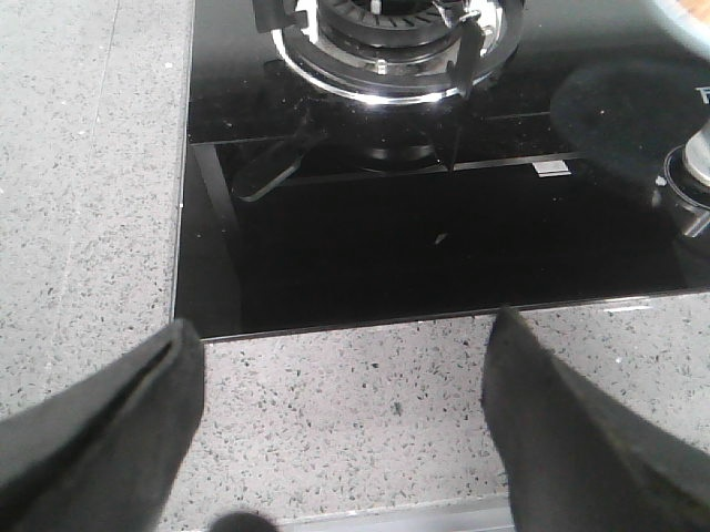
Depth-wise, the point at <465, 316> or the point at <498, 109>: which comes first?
the point at <465, 316>
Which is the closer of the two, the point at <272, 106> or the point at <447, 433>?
the point at <447, 433>
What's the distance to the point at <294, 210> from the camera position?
about 32.1 cm
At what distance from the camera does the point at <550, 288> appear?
about 29.2 cm
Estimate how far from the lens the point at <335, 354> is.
about 27.4 cm
